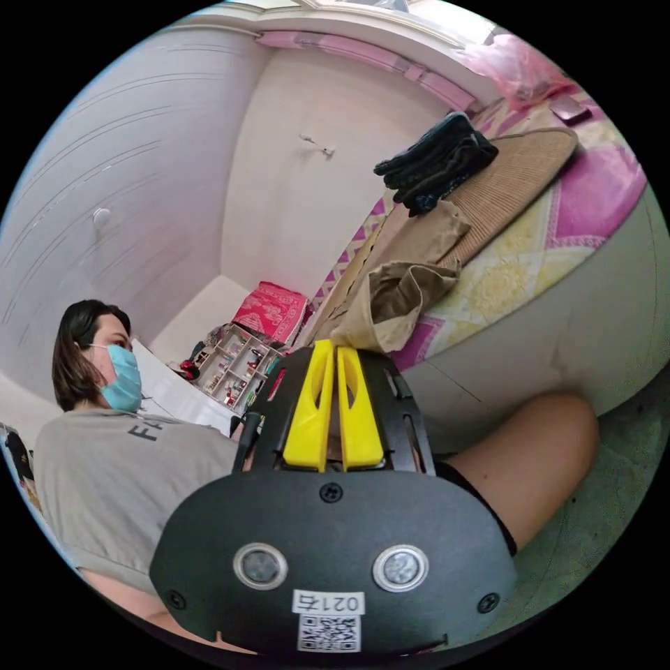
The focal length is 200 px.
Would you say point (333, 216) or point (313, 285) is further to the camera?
point (313, 285)

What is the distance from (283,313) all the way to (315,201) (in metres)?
1.731

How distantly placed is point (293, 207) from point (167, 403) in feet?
9.554

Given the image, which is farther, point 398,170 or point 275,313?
point 275,313

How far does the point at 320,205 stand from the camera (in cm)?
204.8

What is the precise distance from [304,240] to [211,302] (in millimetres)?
2169

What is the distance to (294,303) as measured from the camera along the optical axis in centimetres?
318.9

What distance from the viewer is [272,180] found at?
1.929 m

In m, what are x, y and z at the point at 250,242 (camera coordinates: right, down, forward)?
(-1.421, -1.606, 2.798)

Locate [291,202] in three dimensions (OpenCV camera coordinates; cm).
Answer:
(-60.3, -176.5, 212.1)

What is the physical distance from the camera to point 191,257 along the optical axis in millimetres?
2485

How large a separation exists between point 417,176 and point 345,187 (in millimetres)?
1833

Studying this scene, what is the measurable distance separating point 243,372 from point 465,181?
10.885ft

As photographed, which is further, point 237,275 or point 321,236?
point 237,275

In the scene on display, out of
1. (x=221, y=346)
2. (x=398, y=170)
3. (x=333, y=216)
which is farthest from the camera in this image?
(x=221, y=346)

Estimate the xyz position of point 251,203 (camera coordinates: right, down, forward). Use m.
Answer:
(-1.233, -1.955, 2.249)

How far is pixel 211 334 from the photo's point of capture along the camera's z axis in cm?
291.1

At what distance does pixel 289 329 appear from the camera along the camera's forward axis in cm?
301.2

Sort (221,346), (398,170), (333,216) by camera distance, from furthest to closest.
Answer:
1. (221,346)
2. (333,216)
3. (398,170)

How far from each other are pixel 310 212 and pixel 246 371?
8.189 feet

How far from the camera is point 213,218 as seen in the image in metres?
2.340

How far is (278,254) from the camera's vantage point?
2.815 meters

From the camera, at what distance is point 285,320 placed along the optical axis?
10.028 feet
